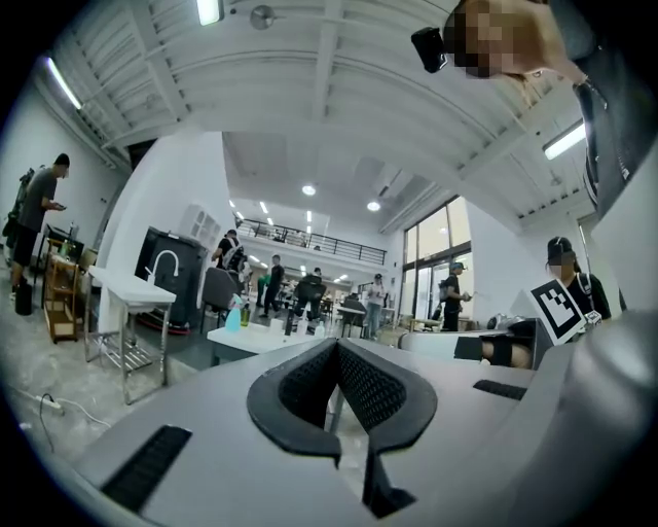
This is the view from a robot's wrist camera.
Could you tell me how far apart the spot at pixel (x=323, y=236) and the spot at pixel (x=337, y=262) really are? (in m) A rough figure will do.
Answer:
The distance is about 1.41 m.
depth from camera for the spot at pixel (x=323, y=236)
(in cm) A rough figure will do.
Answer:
Its depth is about 700 cm.
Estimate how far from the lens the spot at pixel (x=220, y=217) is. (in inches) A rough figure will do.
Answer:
Looks like 129 in.
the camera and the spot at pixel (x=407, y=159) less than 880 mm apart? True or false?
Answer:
false
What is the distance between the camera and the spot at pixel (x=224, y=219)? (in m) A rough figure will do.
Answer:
The spot at pixel (x=224, y=219) sits about 3.46 m away.
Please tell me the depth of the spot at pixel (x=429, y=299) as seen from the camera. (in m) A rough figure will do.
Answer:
Its depth is about 4.29 m.
